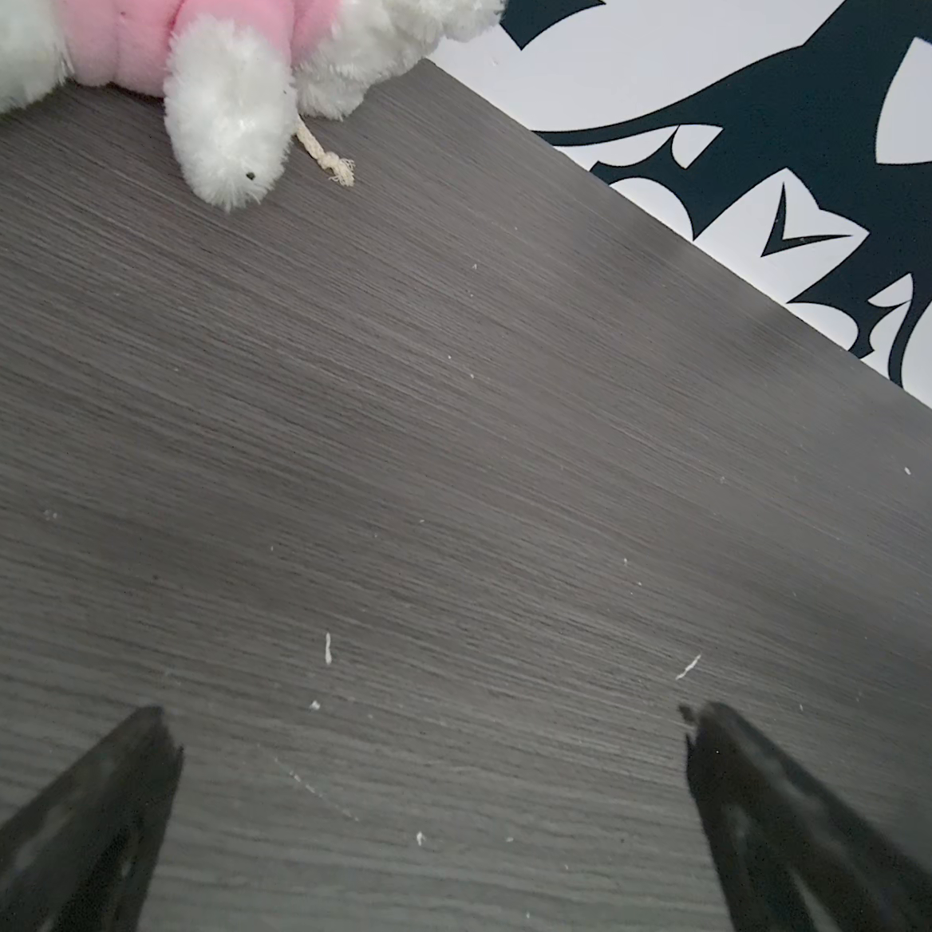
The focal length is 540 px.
Lateral shift needed to align the end effector with the pink shirt at (122, 16)? Give it in meters. Tell me briefly. From here, 0.111 m to the left.
Checking: how far is the pink shirt at (122, 16) from my camera right now? Give it in meters. Tell me briefly. Depth: 0.198 m.
In the eye-in-hand camera, how far vertically is the pink shirt at (122, 16) from the gripper's approach line? Give it in meters. Tell me briefly. Approximately 0.128 m up.
